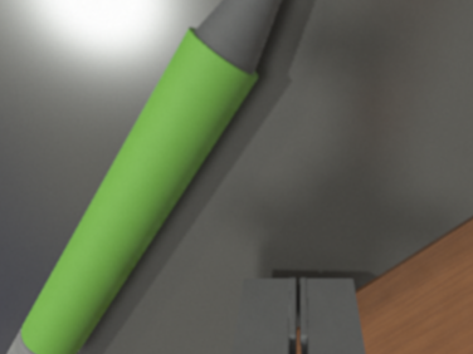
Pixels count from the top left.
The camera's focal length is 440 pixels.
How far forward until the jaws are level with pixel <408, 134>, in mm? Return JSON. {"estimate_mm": 13}
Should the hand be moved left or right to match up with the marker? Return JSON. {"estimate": "left"}
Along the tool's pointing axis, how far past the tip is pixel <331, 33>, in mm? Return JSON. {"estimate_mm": 19}
